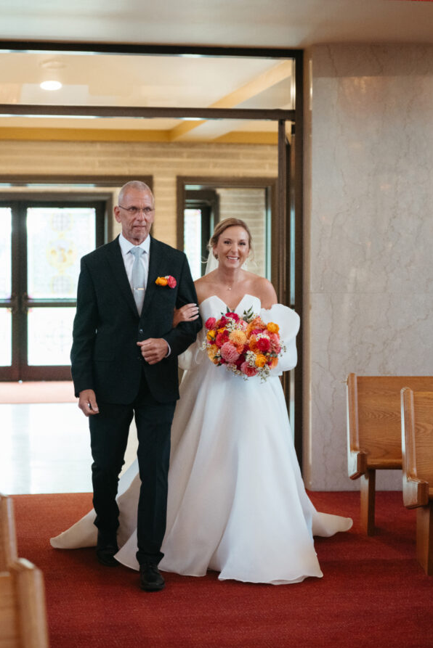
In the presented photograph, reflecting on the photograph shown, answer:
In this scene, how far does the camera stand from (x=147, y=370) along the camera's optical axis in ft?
13.9

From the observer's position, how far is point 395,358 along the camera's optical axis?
22.0 feet

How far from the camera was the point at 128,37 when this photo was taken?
6.43m

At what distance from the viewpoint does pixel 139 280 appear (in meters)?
4.36

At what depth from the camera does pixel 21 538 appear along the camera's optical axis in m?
5.18

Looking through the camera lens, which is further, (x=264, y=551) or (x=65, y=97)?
(x=65, y=97)

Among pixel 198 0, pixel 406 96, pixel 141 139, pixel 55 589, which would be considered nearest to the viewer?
pixel 55 589

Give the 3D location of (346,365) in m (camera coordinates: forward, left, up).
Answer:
(6.66, -1.04, -0.33)

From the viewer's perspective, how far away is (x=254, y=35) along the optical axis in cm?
636

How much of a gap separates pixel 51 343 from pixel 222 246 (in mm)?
10611

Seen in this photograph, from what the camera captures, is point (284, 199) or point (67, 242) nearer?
point (284, 199)

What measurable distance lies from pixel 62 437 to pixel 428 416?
5.59 metres

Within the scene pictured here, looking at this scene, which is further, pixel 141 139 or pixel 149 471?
pixel 141 139

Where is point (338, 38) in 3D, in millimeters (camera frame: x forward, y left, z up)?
(6398, -941, 2200)

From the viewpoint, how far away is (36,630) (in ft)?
4.88

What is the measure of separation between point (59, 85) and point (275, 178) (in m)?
6.23

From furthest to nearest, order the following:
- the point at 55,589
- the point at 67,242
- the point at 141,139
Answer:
the point at 67,242
the point at 141,139
the point at 55,589

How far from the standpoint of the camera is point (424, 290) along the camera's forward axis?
6.73m

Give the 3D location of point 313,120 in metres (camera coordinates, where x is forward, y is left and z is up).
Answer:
(6.59, -0.77, 1.62)

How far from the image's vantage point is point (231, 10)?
573cm

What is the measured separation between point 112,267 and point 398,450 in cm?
230

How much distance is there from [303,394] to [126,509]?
2492 mm

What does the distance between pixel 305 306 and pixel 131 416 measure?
8.86 ft
